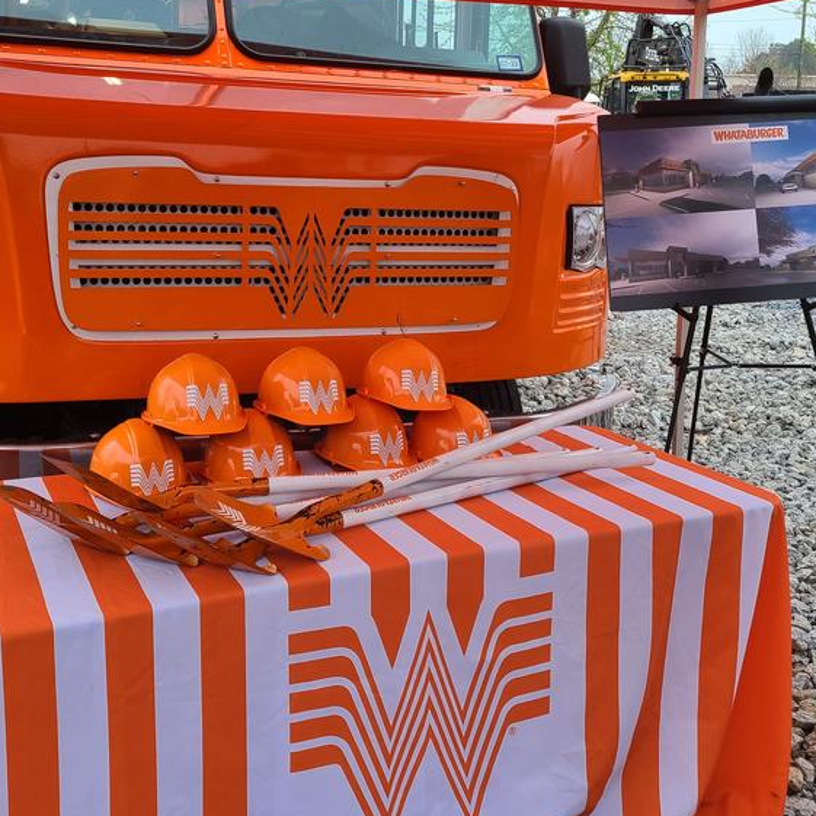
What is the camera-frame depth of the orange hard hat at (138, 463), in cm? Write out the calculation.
Edges: (102, 437), (186, 484)
Real size parallel to the image plane: about 20.3 cm
Size in pixels = sqrt((186 - 102)^2 + (484 - 437)^2) = 96 px
Focal length: about 970 px
Depth = focal length * real size / size in pixels = 970 * 20.3 / 96 = 205.1 cm
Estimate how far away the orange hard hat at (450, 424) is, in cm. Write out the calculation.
Edges: (411, 448), (489, 418)
Real size parallel to the image plane: about 20.4 cm
Size in pixels = sqrt((489 - 411)^2 + (448 - 418)^2) = 84 px
Depth = focal length * real size / size in pixels = 970 * 20.4 / 84 = 235.6 cm
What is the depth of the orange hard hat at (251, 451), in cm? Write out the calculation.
Edges: (202, 463), (299, 464)
Real size parallel to the image plane: about 21.6 cm
Size in pixels = sqrt((299 - 202)^2 + (464 - 463)^2) = 97 px
Depth = focal length * real size / size in pixels = 970 * 21.6 / 97 = 216.0 cm
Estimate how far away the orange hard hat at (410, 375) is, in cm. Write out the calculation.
Edges: (358, 387), (446, 387)
Real size parallel to the image plane: about 21.7 cm
Size in pixels = 446 - 358 = 88 px
Depth = focal length * real size / size in pixels = 970 * 21.7 / 88 = 239.2 cm
